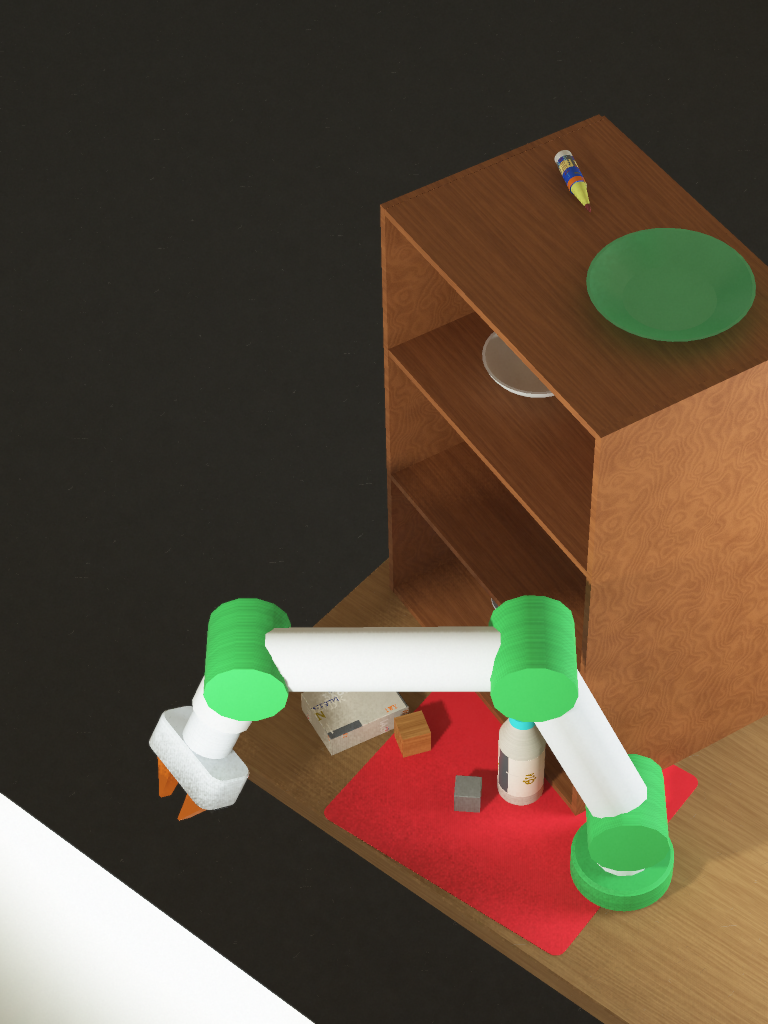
> how far away is the point at (584, 691) from the bottle seen at (521, 762)
1. 26 centimeters 2. 12 centimeters 3. 6 centimeters
1
> how far away is the cube seen at (412, 733) from the point at (499, 147)
1. 122 centimeters 2. 200 centimeters
2
> how far away is the point at (154, 877) from the point at (384, 711)
1. 82 centimeters 2. 168 centimeters
1
> how far away is the plate seen at (671, 284) from the point at (439, 600)
1. 39 centimeters 2. 62 centimeters
2
